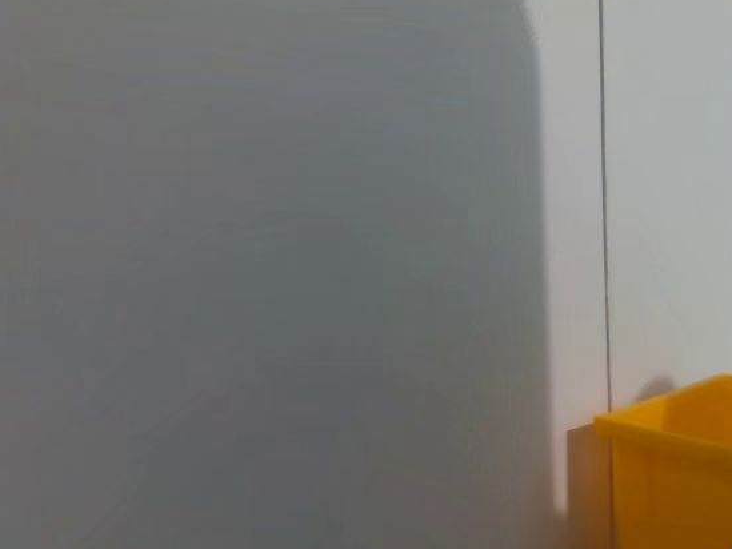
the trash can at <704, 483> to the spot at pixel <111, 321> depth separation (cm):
12.5
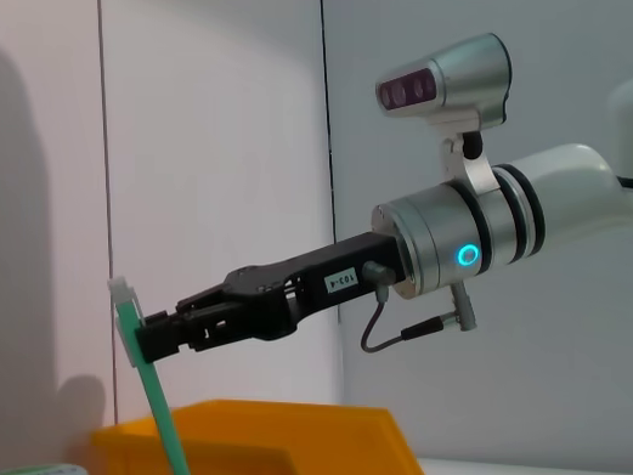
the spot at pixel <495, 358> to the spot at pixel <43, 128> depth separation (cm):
30.8
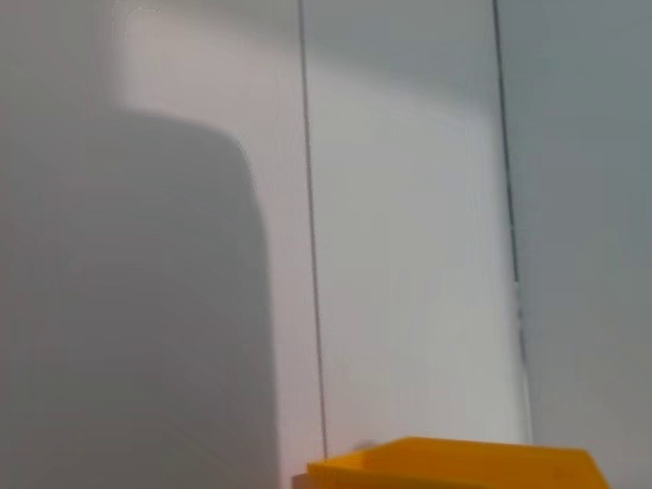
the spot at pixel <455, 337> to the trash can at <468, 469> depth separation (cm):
14.6
